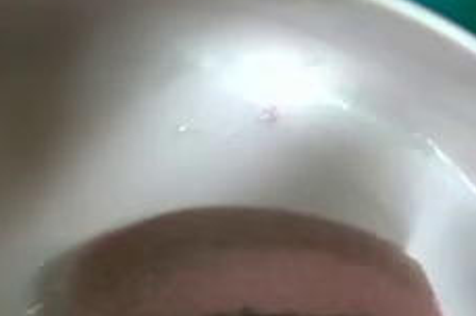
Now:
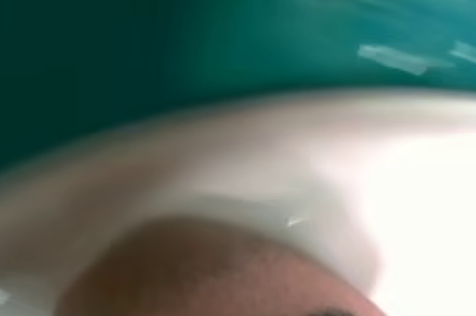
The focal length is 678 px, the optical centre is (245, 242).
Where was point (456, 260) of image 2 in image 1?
[209, 150]
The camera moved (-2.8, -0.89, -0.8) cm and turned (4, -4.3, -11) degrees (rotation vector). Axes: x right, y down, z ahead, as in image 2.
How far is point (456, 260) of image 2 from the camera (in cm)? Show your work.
Same point in image 1: (209, 150)
Lens distortion: small
With the camera's turn undone = (209, 150) rotated by (-4, 4.3, 11) degrees = (273, 197)
Disparity in x = 273 - 456 = -183 px
Pixels from centre = 273 - 245 = 28 px
Depth = (focal length × move right - pixels from centre × move ahead) / disparity = (678 × (-2.8) - 28 × (-0.8)) / (-183) = (-1898.4 - (-22.4)) / (-183) = -1876 / (-183) = 10.3 cm
